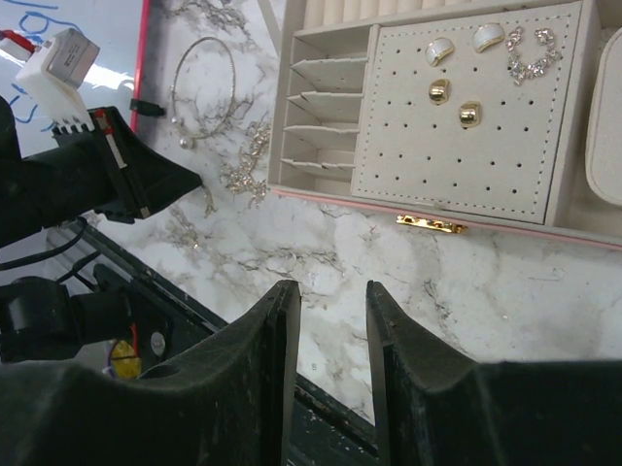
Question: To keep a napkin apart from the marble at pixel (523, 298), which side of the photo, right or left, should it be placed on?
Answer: Left.

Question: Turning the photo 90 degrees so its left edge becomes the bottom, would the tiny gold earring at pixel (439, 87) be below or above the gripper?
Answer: Above.

